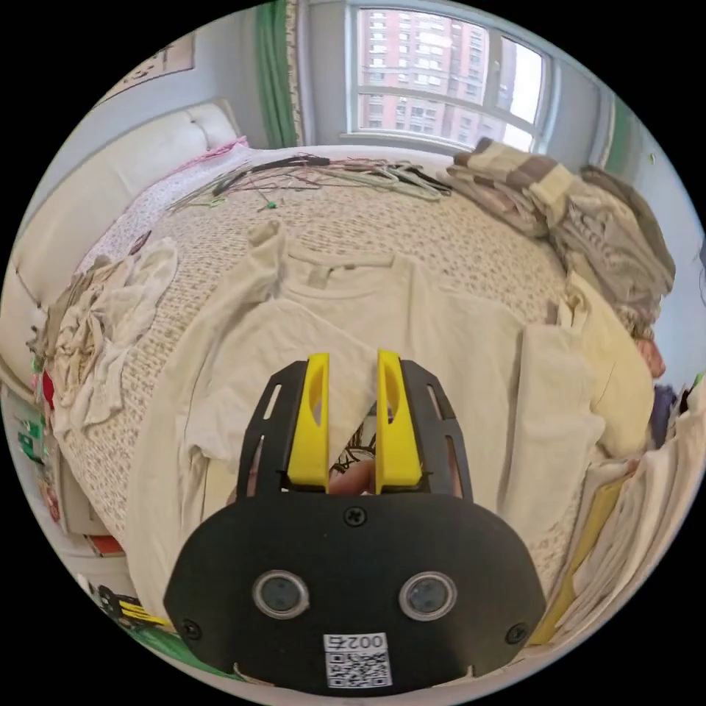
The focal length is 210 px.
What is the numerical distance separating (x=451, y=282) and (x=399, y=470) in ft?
1.034

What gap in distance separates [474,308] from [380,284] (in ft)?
0.450

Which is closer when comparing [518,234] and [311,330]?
[311,330]

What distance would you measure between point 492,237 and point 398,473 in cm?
54.1

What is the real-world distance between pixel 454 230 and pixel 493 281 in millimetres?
170

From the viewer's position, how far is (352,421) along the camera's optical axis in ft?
0.664

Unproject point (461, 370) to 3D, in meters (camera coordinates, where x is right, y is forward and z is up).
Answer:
(0.123, 0.223, -0.014)

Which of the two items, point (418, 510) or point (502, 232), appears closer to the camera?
point (418, 510)

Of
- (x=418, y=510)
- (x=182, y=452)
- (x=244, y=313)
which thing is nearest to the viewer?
(x=418, y=510)

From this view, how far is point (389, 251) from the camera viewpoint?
33.3 cm

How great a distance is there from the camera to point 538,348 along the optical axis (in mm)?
177

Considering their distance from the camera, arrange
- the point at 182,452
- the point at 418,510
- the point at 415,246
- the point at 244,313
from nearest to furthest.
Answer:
the point at 418,510 < the point at 182,452 < the point at 244,313 < the point at 415,246

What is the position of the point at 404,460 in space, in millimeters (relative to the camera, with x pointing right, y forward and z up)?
(16, 64, -35)

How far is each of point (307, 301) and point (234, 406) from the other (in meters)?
0.166

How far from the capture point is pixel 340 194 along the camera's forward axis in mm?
471

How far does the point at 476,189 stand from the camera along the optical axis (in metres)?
0.417

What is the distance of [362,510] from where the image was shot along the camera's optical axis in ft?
0.152

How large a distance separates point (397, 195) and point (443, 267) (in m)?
0.319

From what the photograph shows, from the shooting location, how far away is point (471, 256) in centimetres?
33.4

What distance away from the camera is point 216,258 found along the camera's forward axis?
358mm

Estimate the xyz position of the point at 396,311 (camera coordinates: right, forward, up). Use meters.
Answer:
(0.054, 0.265, 0.062)

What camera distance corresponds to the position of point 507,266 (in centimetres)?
32.4

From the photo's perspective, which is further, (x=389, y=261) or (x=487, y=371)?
(x=389, y=261)
